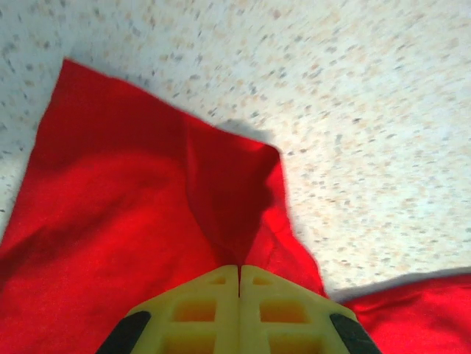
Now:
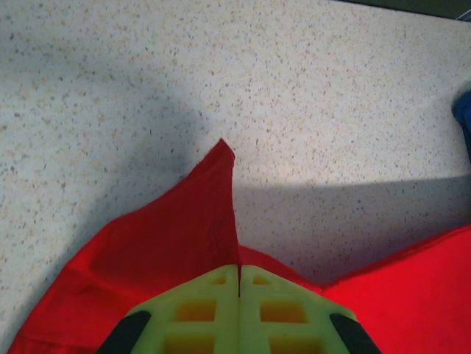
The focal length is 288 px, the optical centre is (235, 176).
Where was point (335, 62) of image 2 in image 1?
[470, 3]
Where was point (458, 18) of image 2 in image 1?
out of view
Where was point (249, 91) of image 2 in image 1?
[333, 50]
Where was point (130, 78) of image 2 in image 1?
[133, 18]
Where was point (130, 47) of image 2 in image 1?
out of view
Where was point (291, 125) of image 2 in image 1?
[390, 111]
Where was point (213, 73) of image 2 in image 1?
[277, 15]
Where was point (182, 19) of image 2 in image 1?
out of view
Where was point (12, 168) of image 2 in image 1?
out of view
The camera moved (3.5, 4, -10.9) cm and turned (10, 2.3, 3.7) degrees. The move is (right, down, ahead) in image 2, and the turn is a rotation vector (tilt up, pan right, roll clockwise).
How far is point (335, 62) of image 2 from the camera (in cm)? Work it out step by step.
Match in image 1: (470, 3)
Lens distortion: small
Corrected for the turn = (470, 3) rotated by (-10, -2.3, -3.7) degrees = (424, 57)
Disparity in x = 424 - 335 = 89 px
Pixels from centre = 424 - 235 = 189 px
Depth = (focal length · move right - pixels from centre · move ahead) / disparity = (288 · 3.5 - 189 · (-10.9)) / 89 = (1008 - (-2060.1)) / 89 = 3068.1 / 89 = 34.5 cm
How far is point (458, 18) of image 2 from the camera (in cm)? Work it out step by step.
Match in image 1: out of view, so can't triangulate
Depth by eye ≈ 43.8 cm
